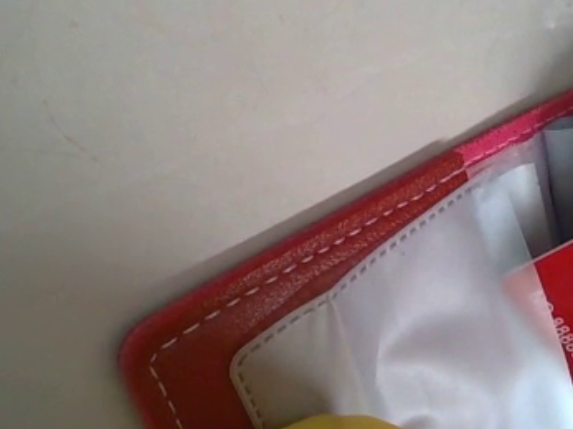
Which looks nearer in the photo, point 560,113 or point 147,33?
point 147,33

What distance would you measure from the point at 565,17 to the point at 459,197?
1.59 inches

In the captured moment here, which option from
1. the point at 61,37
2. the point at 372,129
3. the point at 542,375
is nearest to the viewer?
the point at 61,37

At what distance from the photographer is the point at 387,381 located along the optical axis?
9.8cm

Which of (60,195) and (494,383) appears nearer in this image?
(60,195)

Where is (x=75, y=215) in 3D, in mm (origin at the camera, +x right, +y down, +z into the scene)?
(-24, 0, 74)

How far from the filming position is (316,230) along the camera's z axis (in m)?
0.09

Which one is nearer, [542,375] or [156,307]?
[156,307]

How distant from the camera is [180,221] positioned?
81 millimetres

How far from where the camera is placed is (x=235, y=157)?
0.273 feet

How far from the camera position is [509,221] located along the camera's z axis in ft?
0.35

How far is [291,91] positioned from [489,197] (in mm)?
40

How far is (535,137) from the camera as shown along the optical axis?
0.11 meters

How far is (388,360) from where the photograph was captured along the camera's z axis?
3.85 inches

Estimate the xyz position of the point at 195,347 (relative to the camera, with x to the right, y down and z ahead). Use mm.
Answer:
(-11, 17, 84)

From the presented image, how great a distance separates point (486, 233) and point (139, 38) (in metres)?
0.06

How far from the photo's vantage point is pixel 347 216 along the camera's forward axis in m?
0.09

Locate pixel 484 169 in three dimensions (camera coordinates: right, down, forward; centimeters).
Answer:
(3.2, -0.7, 10.4)

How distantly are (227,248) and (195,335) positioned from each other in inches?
0.46

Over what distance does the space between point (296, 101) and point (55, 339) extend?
0.136ft

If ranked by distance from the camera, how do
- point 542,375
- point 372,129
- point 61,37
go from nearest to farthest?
point 61,37 < point 372,129 < point 542,375

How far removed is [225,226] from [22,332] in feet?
0.09

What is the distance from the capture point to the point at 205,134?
0.265ft
